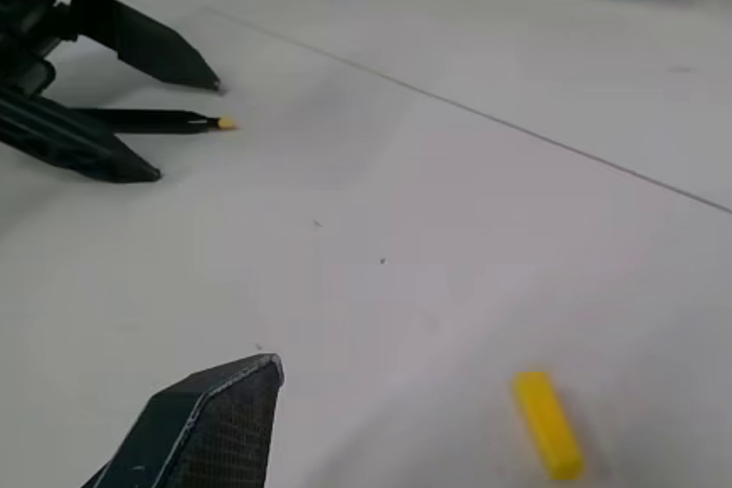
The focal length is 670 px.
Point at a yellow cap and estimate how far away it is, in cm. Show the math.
Pixel: (534, 391)
Opposite edges: (526, 373), (571, 478)
Apparent size = √((571 − 526)² + (478 − 373)²) = 114 px
Physical size ≈ 3.5 cm
Depth = focal length × physical size / apparent size = 670 × 3.5 / 114 = 20.6 cm
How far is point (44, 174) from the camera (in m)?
0.312
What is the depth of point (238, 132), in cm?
32.4
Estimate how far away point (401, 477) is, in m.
0.193
